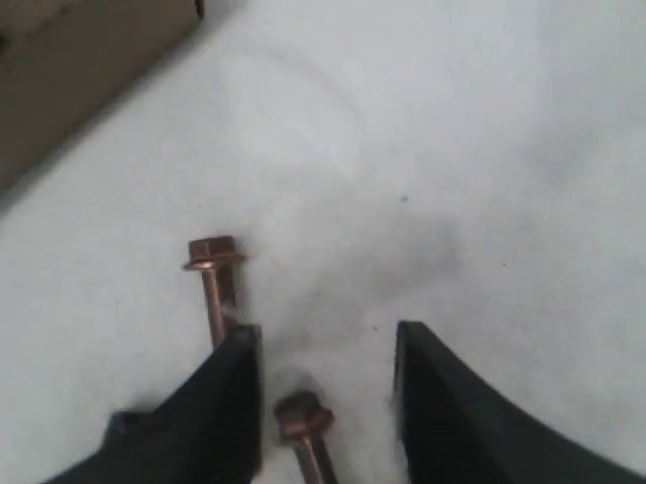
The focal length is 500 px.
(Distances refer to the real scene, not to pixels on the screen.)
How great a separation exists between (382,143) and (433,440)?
0.398 feet

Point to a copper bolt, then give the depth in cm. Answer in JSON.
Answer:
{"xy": [304, 417], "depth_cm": 15.6}

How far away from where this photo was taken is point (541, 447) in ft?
0.221

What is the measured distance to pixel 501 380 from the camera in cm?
18.3

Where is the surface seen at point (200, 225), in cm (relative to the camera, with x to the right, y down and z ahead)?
(-4.3, 0.2, 17.2)

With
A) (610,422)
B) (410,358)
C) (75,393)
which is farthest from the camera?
(610,422)

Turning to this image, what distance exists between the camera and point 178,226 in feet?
0.559

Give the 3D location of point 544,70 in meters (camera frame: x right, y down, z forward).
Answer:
(0.089, -0.061, 0.204)

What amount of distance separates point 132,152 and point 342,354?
0.100 metres

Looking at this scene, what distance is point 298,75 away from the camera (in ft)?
0.609

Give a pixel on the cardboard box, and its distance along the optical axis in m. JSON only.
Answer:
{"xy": [71, 82], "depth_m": 0.154}

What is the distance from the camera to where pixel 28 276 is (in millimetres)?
161

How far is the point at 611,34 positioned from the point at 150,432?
22.9 centimetres

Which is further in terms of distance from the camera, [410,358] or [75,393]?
[75,393]

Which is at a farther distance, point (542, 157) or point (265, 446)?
point (542, 157)

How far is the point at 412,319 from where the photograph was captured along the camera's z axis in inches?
7.10

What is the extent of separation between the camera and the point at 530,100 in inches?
7.90

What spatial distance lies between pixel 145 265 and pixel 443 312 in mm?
106

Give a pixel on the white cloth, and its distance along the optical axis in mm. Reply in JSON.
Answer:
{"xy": [454, 151], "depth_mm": 192}

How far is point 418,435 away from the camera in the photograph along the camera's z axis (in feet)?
0.318
